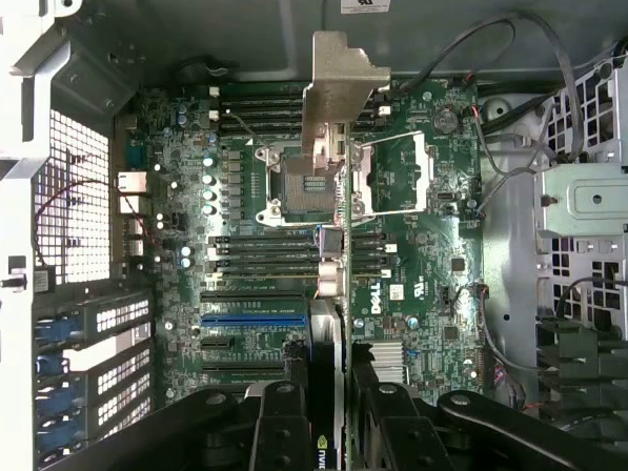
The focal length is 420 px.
Along the viewing direction, how far away is the gpu @ (331, 342)? I need it in cm.
14.0

camera to the green motherboard @ (418, 242) distance pls
I need it in cm.
35.5

Distance of point (603, 208) from camera < 22 cm?
no

